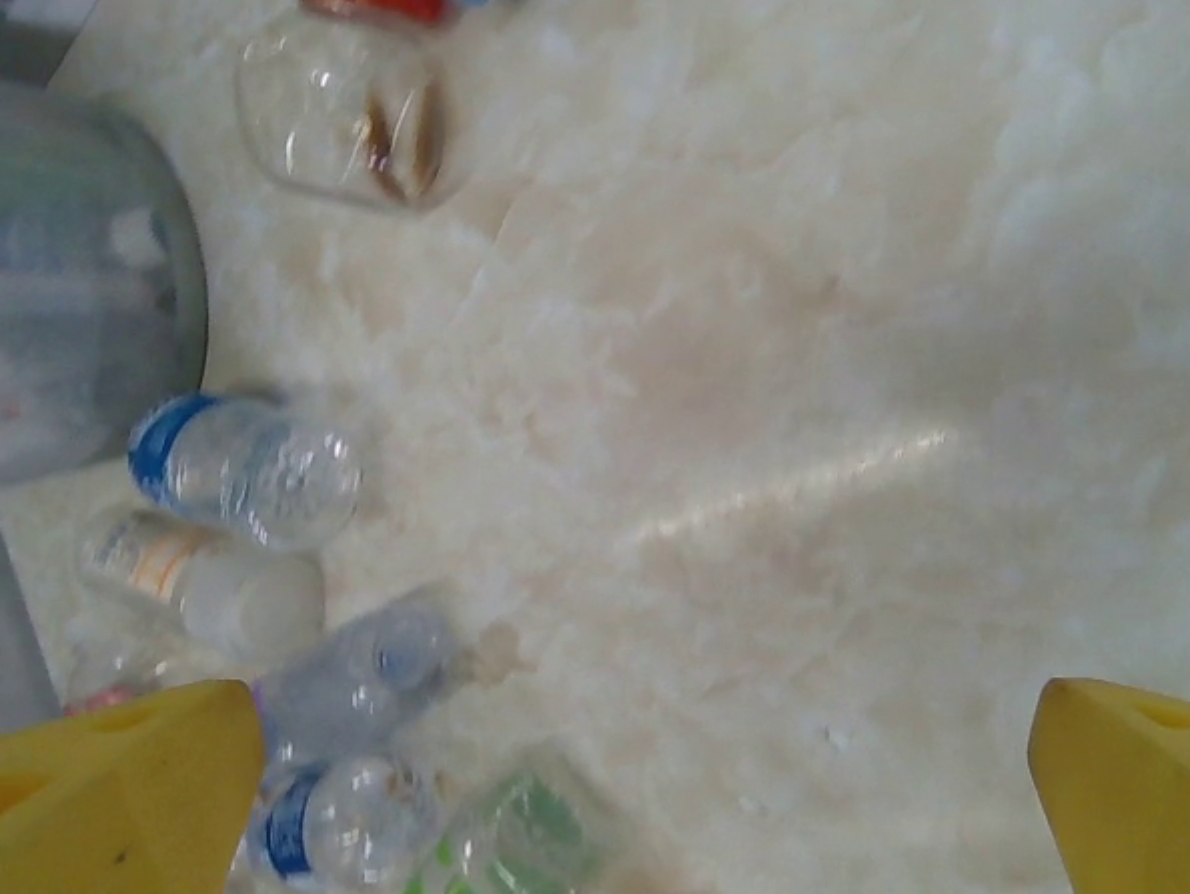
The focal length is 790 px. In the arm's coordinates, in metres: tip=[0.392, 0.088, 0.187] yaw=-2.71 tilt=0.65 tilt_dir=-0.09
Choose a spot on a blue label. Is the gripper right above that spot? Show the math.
Blue label: pixel (153, 437)
Spot straight below the gripper: (963, 466)
Gap right in the picture ~ -0.353 m
Gap up in the picture ~ -0.013 m, after correcting for the viewing angle (in raw pixels, the point is above the landing spot)
Picture right, in the arm's axes = (cos(yaw), sin(yaw)) = (cos(-2.71), sin(-2.71)) = (-0.908, -0.418)
Picture up, in the arm's axes = (-sin(yaw), cos(yaw)) = (0.418, -0.908)
Move = gap right * picture right + gap up * picture up = -0.353 * (-0.908, -0.418) + (-0.013) * (0.418, -0.908) = (0.315, 0.159) m
New position = tip + move = (0.392, 0.088) + (0.315, 0.159) = (0.707, 0.247) m
Distance to move = sqrt(0.315**2 + 0.159**2) = 0.353 m
Lined up (within 0.02 m)? 0.353 >= 0.02, so no
